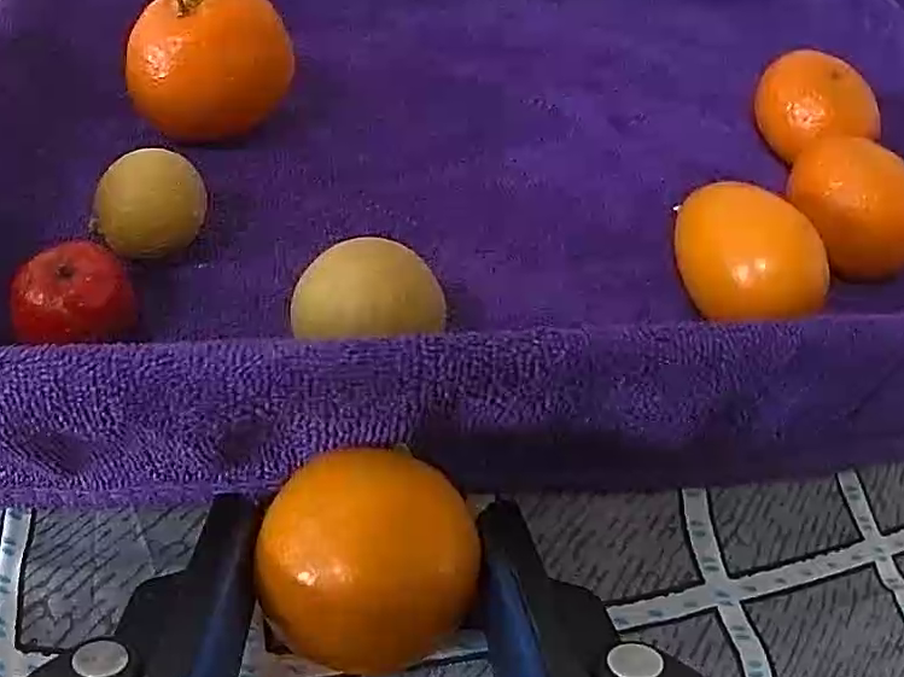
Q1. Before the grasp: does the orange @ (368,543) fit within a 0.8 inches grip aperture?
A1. no

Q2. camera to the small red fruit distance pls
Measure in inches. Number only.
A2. 5.0

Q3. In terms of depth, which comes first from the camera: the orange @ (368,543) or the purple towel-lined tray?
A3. orange

